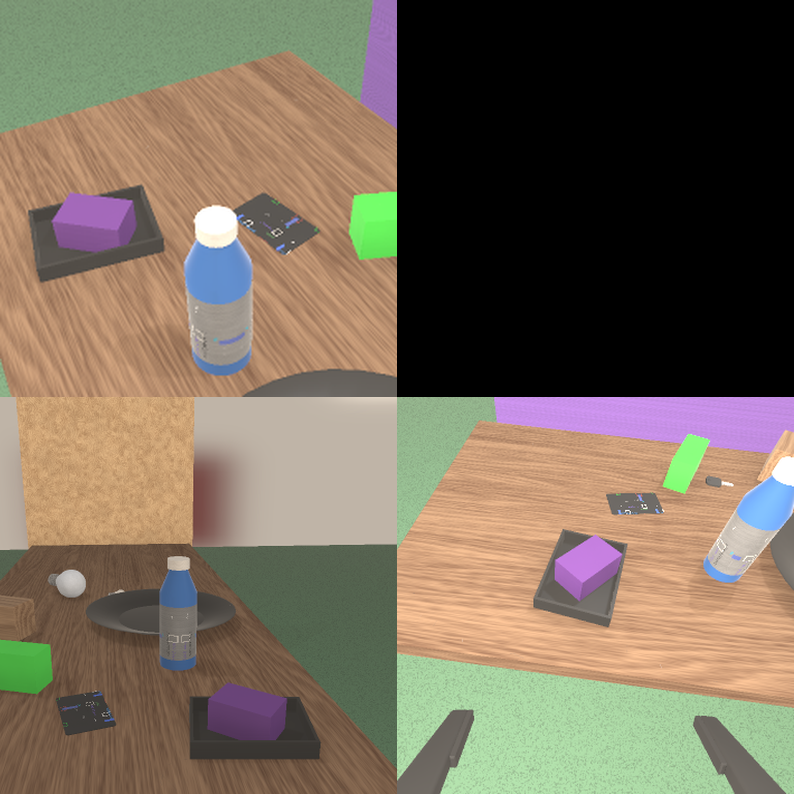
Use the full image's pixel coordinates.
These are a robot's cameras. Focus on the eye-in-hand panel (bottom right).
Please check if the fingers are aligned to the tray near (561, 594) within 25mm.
Nope.

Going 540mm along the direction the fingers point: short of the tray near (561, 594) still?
Nope.

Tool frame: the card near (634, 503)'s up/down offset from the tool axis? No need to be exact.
Up: 44mm.

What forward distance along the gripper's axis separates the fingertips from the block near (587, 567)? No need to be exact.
Around 251mm.

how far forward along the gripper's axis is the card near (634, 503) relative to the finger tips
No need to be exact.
Around 425mm.

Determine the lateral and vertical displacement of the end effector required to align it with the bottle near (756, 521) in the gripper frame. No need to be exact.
Right: 201mm, then up: 40mm.

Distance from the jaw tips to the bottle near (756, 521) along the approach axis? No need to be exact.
Around 244mm.

